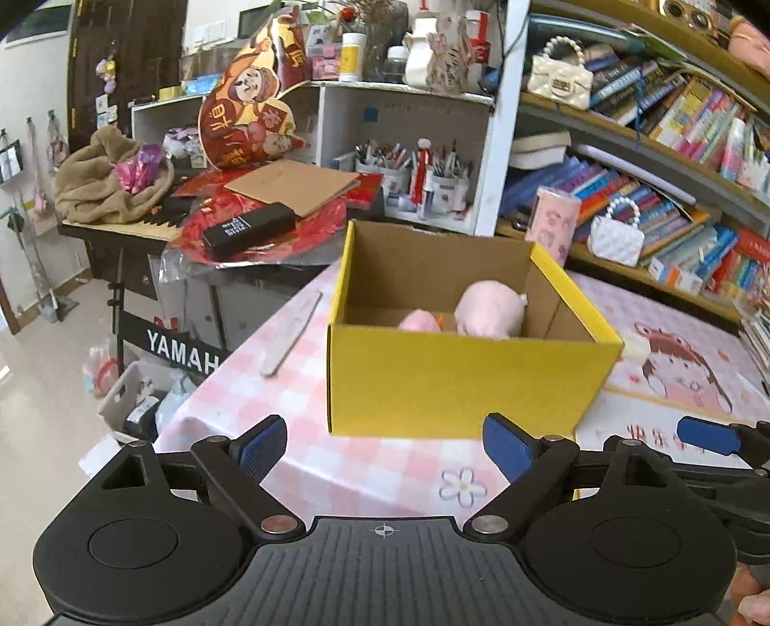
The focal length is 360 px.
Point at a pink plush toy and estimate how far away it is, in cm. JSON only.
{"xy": [489, 311], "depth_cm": 37.4}
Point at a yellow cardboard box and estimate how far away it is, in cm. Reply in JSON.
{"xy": [462, 381], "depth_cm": 26.8}
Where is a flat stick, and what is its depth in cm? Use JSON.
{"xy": [294, 335], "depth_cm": 41.2}
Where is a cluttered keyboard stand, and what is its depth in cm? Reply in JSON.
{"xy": [169, 227], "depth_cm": 63.9}
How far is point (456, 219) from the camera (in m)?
0.830
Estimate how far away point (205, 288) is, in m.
1.126
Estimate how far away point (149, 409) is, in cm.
99.2
